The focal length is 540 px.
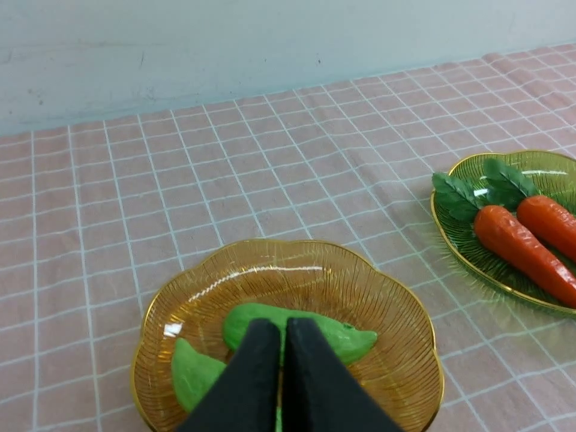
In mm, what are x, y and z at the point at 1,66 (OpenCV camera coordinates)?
(-344, -180, 645)

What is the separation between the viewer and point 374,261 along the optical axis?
1.802 ft

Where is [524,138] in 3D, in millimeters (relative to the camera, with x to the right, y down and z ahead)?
(318, -104, 747)

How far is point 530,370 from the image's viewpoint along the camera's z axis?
46.6cm

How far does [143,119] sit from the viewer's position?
2.386ft

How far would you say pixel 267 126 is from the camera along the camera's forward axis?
0.737 meters

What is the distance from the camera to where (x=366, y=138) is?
0.725 metres

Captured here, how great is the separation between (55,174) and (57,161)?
1.13 inches

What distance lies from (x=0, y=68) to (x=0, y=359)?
0.374 meters

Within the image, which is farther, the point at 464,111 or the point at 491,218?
the point at 464,111

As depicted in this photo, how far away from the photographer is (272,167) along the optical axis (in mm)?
664

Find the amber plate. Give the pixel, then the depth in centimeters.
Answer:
[363, 282], 49.6 centimeters

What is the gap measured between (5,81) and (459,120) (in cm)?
60.0

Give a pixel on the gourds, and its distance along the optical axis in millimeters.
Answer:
[192, 372], 388 millimeters

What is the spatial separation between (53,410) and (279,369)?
1.251ft

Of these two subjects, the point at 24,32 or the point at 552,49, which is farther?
the point at 552,49

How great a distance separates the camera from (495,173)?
0.611 metres

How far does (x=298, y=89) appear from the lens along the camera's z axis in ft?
2.711

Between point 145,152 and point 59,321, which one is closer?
point 59,321
